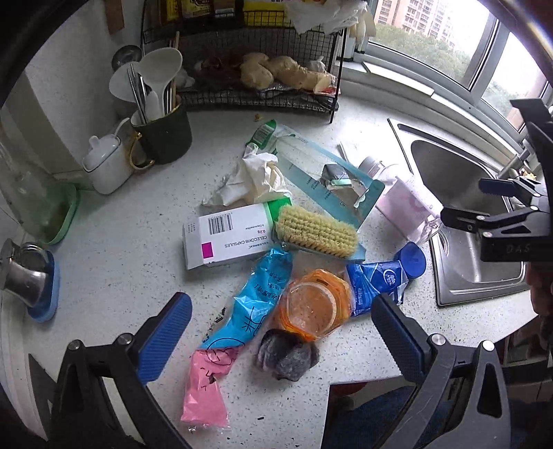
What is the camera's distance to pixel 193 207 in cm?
30.0

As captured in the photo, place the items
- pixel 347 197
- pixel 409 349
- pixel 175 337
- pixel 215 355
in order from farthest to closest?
pixel 347 197, pixel 215 355, pixel 175 337, pixel 409 349

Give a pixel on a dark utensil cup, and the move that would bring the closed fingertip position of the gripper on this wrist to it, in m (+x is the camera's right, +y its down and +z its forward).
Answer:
(162,131), offset (-0.185, -0.193, 0.142)

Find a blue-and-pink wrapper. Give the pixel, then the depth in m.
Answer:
(238,318), 0.204 m

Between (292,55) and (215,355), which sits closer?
(215,355)

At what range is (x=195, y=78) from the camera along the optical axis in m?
0.319

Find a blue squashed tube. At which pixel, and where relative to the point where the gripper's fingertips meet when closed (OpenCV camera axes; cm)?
(412,260), offset (18.0, 0.5, 11.3)

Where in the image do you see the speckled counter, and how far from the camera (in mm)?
(114,276), 240 mm

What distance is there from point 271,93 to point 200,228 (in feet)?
1.006

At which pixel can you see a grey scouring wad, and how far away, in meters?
(287, 357), 0.180 meters

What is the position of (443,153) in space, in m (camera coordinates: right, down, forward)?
(0.401, -0.191, 0.375)

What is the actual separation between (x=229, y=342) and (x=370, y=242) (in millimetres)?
224

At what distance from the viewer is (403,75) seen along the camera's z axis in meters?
0.375

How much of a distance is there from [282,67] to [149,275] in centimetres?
41.0

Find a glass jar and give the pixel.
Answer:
[35, 204]

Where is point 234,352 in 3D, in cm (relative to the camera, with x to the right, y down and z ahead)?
(-4.8, 13.2, 19.8)

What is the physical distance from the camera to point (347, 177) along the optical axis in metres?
0.276

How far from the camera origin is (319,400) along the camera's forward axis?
7.35 inches

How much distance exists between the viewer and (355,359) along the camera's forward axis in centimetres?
21.0

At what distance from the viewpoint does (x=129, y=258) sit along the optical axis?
0.255 meters

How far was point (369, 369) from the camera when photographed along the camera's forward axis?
0.203 meters

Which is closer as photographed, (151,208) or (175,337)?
(175,337)

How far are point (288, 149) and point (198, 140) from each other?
0.618 ft
